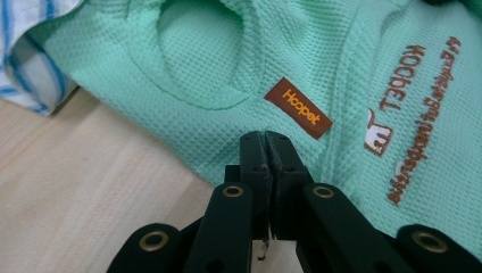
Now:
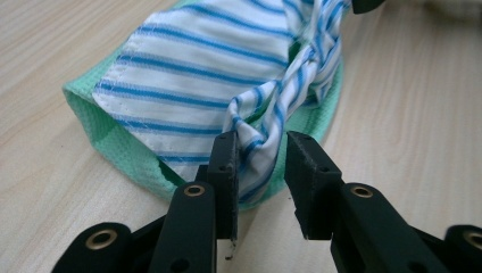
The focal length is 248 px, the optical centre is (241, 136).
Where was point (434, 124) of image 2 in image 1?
out of view
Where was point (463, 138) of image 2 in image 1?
out of view
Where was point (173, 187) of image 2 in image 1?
hidden
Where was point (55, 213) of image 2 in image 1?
[80, 240]
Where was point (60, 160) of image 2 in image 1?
[85, 175]
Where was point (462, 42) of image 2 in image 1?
out of view
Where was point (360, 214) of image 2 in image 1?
on the gripper
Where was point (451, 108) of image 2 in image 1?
out of view
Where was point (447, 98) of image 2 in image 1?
out of view
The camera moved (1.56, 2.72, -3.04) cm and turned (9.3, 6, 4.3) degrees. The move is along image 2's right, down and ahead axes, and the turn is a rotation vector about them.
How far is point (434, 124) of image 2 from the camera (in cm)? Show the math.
Same point in image 1: out of view, so can't triangulate
Depth by eye ≈ 17.1 cm
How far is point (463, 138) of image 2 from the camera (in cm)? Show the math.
Same point in image 1: out of view, so can't triangulate
Depth by eye ≈ 16.9 cm
